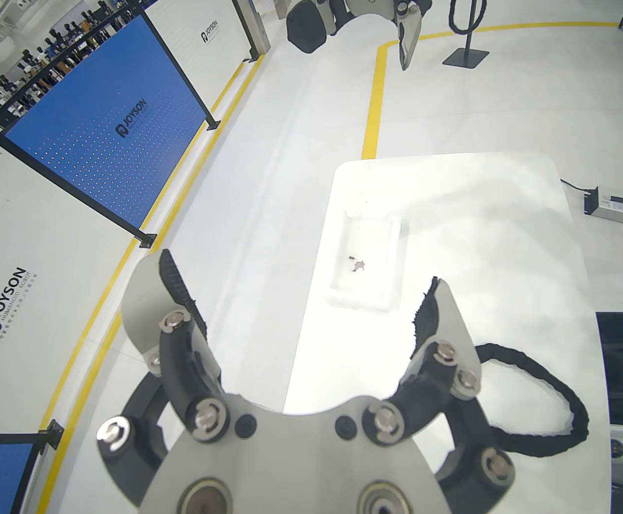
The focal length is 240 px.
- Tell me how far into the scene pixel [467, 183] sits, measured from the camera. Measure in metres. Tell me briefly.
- The depth is 0.65 m.
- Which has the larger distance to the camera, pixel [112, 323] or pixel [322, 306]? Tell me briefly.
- Pixel [112, 323] is farther.
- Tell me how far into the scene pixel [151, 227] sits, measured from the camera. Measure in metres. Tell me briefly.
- The depth is 1.97 m.
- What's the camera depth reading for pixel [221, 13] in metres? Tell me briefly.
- I'd estimate 2.45 m.
